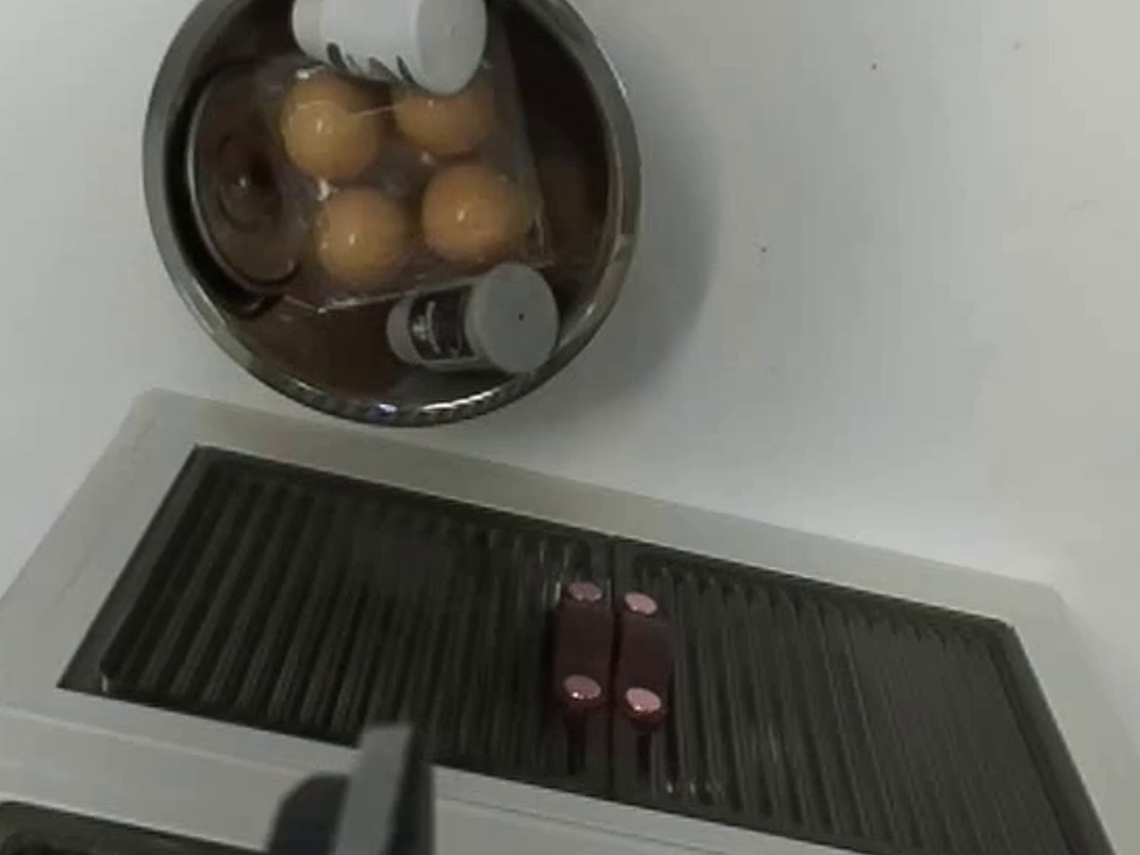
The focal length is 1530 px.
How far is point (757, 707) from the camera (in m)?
0.622
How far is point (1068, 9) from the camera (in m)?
0.630
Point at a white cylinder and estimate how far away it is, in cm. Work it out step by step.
Position in the image: (390, 19)
Edge pixels: (292, 30), (486, 30)
Apparent size = 486 - 292 = 194 px
Actual size ≈ 7.7 cm
Depth = focal length * actual size / apparent size = 1530 * 7.7 / 194 = 60.7 cm
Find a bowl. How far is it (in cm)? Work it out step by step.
Position in the image: (315, 353)
Edge pixels: (146, 174), (638, 174)
Apparent size = 638 - 146 = 492 px
Actual size ≈ 19.9 cm
Depth = focal length * actual size / apparent size = 1530 * 19.9 / 492 = 61.9 cm
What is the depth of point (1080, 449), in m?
0.726
